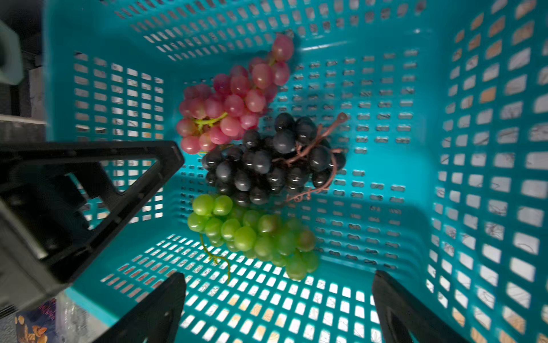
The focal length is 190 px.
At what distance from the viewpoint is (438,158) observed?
14.5 centimetres

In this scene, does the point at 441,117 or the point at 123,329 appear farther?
the point at 441,117

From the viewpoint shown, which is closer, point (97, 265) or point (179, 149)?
point (179, 149)

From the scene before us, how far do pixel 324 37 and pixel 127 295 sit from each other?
0.874 ft

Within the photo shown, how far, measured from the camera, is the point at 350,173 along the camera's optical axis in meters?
0.17

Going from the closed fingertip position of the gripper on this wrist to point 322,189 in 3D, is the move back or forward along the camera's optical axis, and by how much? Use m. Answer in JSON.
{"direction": "forward", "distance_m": 0.082}

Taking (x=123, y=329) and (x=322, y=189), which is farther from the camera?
(x=322, y=189)

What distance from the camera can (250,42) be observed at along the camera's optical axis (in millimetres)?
189

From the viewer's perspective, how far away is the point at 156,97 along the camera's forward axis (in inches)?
9.10

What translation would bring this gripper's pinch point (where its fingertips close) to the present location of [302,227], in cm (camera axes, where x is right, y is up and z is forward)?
(2.4, 0.2, 8.8)

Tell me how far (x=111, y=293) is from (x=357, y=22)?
29.1 centimetres

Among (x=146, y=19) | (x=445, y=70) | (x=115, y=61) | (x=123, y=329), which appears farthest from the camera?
(x=115, y=61)

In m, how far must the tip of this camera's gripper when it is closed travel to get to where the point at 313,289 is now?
0.09

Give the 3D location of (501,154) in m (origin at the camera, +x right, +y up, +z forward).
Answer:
(0.121, 0.009, 0.103)

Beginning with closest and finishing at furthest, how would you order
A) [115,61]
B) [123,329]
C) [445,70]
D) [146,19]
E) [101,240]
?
1. [123,329]
2. [101,240]
3. [445,70]
4. [146,19]
5. [115,61]

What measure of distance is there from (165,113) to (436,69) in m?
0.28

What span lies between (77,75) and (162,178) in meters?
0.14

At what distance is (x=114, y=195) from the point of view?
0.403ft

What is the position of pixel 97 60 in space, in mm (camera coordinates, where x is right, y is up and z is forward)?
(-172, 101, 184)

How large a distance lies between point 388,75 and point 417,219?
0.365 feet

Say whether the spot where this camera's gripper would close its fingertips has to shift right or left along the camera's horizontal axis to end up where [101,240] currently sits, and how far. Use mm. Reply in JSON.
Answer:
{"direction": "left", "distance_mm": 108}

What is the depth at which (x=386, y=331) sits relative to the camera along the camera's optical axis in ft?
0.29

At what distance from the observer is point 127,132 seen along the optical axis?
0.21m

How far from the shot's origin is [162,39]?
192mm

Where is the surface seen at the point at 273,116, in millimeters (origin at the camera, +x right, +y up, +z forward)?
(-3, 54, 197)

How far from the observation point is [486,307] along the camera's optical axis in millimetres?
103

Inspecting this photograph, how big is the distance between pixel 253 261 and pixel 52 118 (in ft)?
0.70
